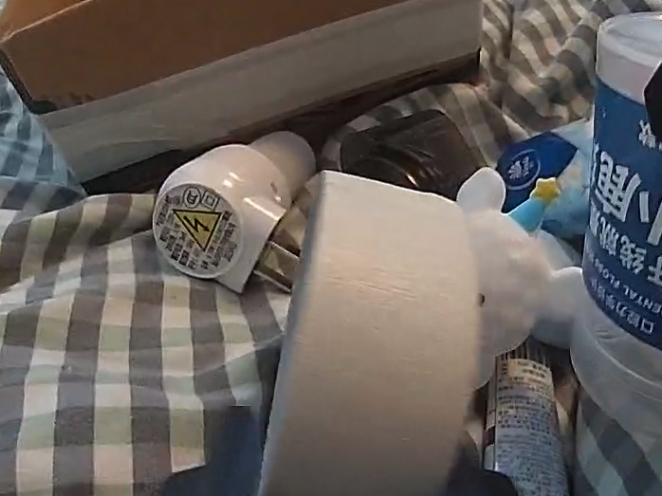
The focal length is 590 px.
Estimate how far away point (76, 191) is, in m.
0.27
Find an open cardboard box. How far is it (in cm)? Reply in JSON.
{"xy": [253, 5], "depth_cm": 22.0}
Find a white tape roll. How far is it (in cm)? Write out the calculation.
Position in the image: (372, 352)
Endpoints: (281, 346), (476, 379)
Size in pixels = sqrt((476 - 281)^2 + (379 - 346)^2) = 198 px
Actual size ≈ 3.2 cm
Distance = focal length * actual size / size in pixels = 590 * 3.2 / 198 = 9.5 cm
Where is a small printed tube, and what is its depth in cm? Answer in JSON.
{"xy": [533, 429], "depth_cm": 16.8}
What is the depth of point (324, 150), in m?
0.28
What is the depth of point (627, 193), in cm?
9.9
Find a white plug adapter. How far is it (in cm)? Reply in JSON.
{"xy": [220, 218], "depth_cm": 19.0}
